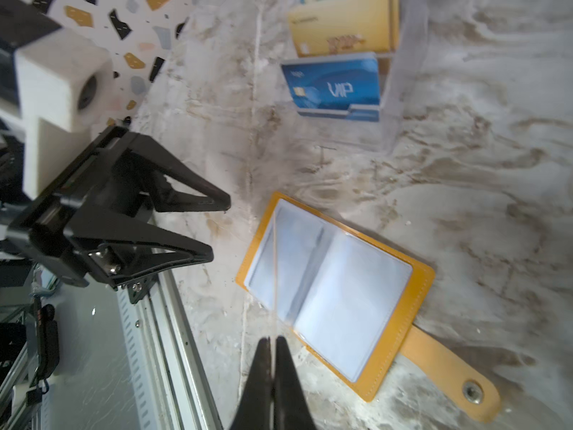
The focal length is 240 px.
Distance of the spot at pixel column 425, row 217 from the lens? Tell me briefly.
18.7 centimeters or so.
Which one's further back, the spot at pixel column 106, row 205 or the spot at pixel column 88, row 325? Tell me briefly.
My answer is the spot at pixel column 88, row 325.
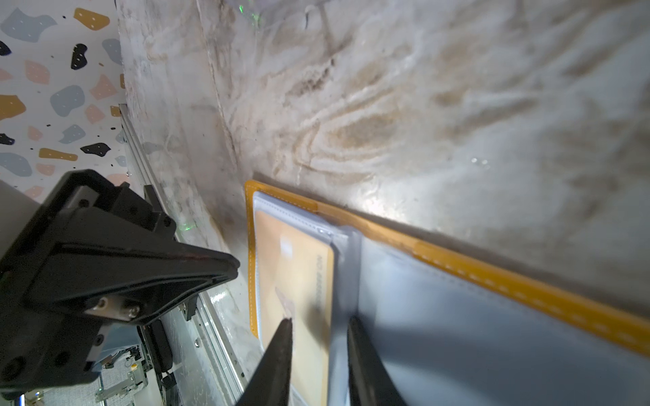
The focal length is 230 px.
Distance of the spot at pixel column 89, row 259 from the lens? Tell me briefly.
10.6 centimeters or so.
Which one's further back, the spot at pixel column 195, row 323 or the spot at pixel column 89, row 89? Tell me briefly.
My answer is the spot at pixel column 89, row 89.
